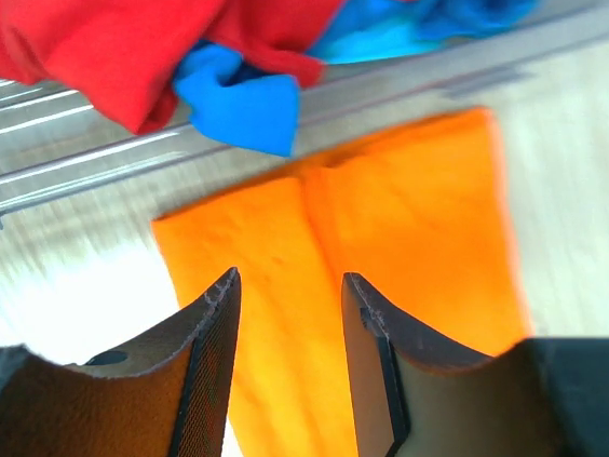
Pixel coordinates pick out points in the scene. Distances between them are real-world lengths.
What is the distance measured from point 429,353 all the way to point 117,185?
219 mm

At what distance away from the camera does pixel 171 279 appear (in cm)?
25.7

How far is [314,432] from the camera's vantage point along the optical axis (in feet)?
0.936

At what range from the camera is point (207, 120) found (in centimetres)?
15.2

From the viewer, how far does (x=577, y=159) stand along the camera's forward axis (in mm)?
276

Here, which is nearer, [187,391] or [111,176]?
[187,391]

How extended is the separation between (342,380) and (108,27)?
0.783ft

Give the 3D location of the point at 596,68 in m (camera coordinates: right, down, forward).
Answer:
(0.186, -0.102, 0.268)

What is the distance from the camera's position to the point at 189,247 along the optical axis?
25.4 centimetres

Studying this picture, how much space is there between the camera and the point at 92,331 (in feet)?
0.848

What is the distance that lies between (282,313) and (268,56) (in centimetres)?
15.5

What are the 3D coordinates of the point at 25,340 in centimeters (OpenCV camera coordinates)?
(-17.0, 6.9, 25.5)

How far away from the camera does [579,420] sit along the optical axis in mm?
31

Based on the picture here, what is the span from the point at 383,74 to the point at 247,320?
0.172 meters

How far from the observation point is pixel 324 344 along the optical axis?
10.86 inches

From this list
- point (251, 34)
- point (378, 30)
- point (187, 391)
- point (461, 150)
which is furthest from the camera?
point (461, 150)

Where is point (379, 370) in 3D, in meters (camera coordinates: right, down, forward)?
(0.014, 0.027, 0.081)

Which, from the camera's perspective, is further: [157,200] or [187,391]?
[157,200]

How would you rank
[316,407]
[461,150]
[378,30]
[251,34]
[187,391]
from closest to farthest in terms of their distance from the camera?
1. [187,391]
2. [251,34]
3. [378,30]
4. [461,150]
5. [316,407]

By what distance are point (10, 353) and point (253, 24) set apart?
18.1cm

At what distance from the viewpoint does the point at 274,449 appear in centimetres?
28.4

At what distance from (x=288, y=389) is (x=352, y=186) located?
13.9 centimetres

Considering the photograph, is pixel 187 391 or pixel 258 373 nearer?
pixel 187 391
